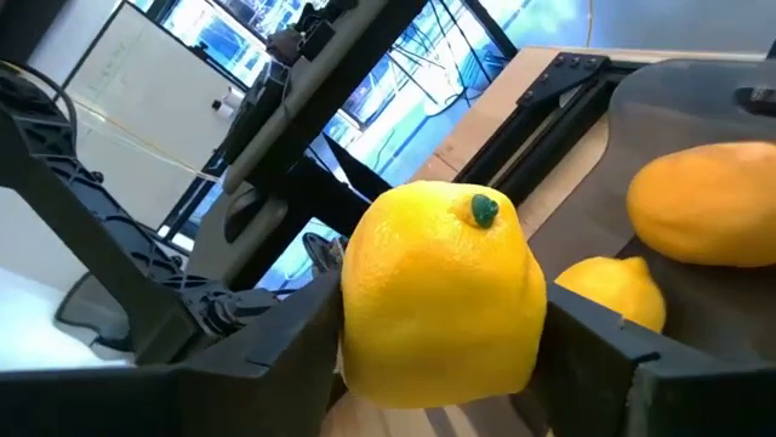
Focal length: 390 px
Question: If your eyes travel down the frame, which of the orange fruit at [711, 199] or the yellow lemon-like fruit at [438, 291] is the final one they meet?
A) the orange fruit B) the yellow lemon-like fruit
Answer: B) the yellow lemon-like fruit

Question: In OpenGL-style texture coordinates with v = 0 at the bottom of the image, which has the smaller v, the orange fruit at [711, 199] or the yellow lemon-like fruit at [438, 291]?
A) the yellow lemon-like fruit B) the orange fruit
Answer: A) the yellow lemon-like fruit

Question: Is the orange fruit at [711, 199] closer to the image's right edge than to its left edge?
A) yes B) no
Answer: A) yes

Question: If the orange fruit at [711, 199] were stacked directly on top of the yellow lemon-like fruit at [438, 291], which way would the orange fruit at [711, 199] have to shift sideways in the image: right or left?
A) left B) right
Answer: A) left

